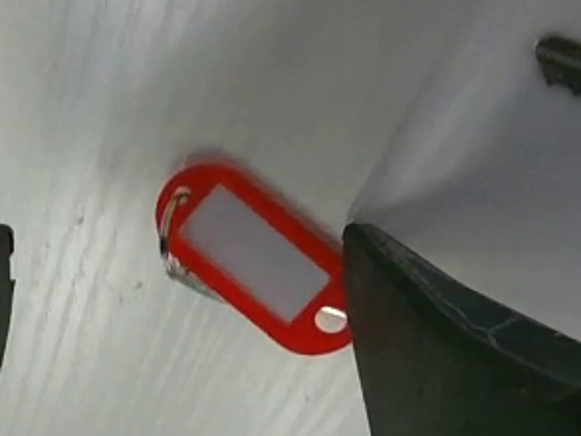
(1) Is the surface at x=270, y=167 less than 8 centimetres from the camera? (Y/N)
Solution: N
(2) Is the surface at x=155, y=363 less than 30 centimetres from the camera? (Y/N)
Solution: Y
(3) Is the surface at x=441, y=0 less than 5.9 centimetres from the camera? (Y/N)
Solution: N
